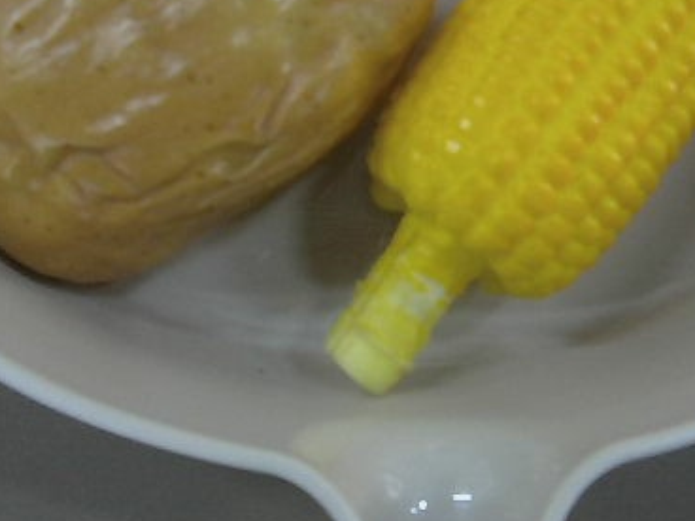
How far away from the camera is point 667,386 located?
5.78 inches

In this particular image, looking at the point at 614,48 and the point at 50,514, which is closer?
the point at 614,48

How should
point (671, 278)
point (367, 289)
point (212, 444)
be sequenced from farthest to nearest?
1. point (671, 278)
2. point (367, 289)
3. point (212, 444)

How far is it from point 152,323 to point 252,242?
2.7 centimetres

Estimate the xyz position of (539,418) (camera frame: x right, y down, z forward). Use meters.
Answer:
(0.032, 0.026, 0.143)

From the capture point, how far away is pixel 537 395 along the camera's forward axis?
15.6cm

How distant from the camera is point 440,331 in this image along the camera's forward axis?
7.34 inches

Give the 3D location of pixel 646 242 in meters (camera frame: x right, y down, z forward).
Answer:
(0.065, -0.004, 0.189)

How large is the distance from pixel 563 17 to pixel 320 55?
0.04 m

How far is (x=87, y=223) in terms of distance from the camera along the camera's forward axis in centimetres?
15.2

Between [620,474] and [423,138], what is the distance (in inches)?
3.84

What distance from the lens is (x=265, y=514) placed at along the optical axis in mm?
192

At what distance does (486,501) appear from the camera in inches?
5.29

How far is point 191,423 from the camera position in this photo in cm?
13.5

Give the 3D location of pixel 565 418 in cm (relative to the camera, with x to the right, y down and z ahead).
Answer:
(3.6, 2.6, 14.2)

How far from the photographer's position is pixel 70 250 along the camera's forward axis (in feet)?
0.51

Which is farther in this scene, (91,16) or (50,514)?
(50,514)

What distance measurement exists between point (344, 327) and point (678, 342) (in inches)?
2.52

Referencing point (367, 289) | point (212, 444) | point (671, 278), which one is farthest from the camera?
point (671, 278)

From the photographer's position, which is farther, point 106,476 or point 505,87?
point 106,476

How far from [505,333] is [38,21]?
107mm

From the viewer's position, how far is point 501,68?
0.491 ft
